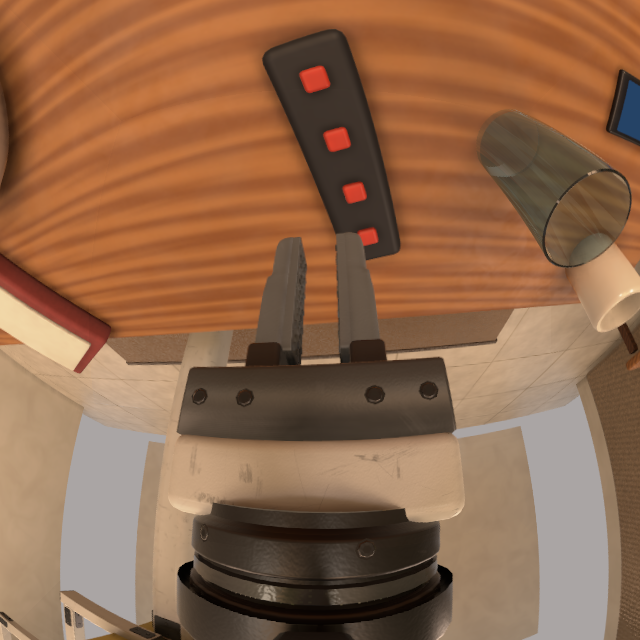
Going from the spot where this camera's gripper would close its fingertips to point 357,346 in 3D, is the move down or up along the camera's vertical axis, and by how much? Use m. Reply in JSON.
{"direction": "down", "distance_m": 0.039}

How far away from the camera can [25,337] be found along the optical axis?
1.119 feet

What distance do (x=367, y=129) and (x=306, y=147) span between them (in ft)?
0.143

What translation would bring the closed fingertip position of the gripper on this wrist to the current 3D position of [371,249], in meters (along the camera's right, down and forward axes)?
(0.046, -0.032, 0.129)

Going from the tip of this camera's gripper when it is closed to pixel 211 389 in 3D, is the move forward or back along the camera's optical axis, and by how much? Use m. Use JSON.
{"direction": "back", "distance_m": 0.055}

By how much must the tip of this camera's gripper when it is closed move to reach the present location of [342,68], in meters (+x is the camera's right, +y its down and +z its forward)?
(0.013, -0.121, 0.005)

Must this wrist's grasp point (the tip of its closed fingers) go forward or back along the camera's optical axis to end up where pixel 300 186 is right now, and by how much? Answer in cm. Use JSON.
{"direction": "forward", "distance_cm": 9.5}

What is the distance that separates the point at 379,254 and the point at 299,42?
0.616ft

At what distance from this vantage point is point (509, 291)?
0.322 meters

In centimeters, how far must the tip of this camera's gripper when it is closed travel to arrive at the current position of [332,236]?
14.6

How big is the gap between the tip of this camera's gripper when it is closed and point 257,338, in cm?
5.5

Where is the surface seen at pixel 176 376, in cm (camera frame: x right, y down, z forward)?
(-86.6, 34.1, 161.1)

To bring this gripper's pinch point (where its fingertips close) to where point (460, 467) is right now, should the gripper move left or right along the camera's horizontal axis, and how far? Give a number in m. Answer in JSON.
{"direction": "right", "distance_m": 0.030}

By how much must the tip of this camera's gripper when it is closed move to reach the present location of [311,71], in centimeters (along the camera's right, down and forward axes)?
(-0.5, -11.5, 0.3)

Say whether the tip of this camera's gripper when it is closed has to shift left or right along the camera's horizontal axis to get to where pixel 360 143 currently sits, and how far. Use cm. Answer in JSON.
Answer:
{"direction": "right", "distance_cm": 2.7}

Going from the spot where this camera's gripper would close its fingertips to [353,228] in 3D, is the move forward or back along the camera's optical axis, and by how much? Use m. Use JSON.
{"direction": "forward", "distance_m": 0.110}

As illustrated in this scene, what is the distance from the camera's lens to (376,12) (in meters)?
0.108

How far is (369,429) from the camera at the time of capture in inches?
2.42

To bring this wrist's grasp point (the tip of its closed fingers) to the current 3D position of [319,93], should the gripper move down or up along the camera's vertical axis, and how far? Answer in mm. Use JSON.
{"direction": "up", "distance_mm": 111}

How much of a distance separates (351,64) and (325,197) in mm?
104
